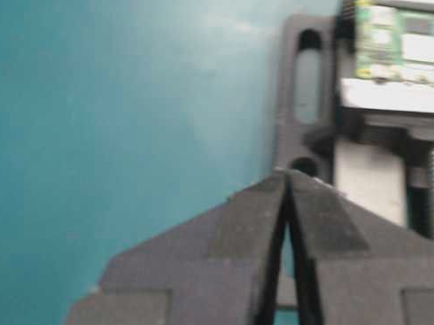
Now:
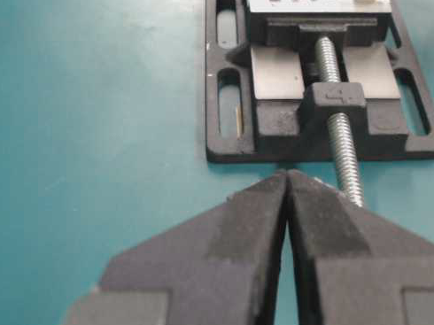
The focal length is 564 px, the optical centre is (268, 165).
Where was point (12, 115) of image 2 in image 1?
[27, 204]
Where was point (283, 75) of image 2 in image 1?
[378, 197]
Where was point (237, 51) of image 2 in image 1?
[318, 137]
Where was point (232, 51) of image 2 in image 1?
[311, 133]
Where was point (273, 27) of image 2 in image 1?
[371, 126]
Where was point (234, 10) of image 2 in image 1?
[320, 52]
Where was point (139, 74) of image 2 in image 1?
[189, 150]
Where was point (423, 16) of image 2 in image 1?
out of view
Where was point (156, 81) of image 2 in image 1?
[209, 164]
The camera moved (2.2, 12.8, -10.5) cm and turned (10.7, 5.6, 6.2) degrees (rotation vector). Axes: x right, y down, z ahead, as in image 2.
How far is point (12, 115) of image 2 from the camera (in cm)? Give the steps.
Same point in image 1: (27, 204)
Lens distortion: small
With the camera's turn undone = (27, 204) rotated by (-10.7, -5.6, -6.2) degrees = (-40, 349)
Disparity in y = 349 - 115 = 234 px
Pixels from centre = 349 - 165 = 184 px
Depth = (focal length * move down - pixels from centre * move ahead) / disparity = (564 * 12.8 - 184 * (-10.5)) / 234 = (7219.2 - (-1932)) / 234 = 9151.2 / 234 = 39.1 cm
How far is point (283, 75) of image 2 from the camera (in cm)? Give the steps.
Same point in image 1: (378, 197)
Lens distortion: small
With the camera's turn undone = (378, 197) rotated by (-10.7, -5.6, -6.2) degrees = (332, 294)
Disparity in y = 294 - 75 = 219 px
Pixels from centre = 294 - 165 = 129 px
Depth = (focal length * move down - pixels from centre * move ahead) / disparity = (564 * 12.8 - 129 * (-10.5)) / 219 = (7219.2 - (-1354.5)) / 219 = 8573.7 / 219 = 39.1 cm
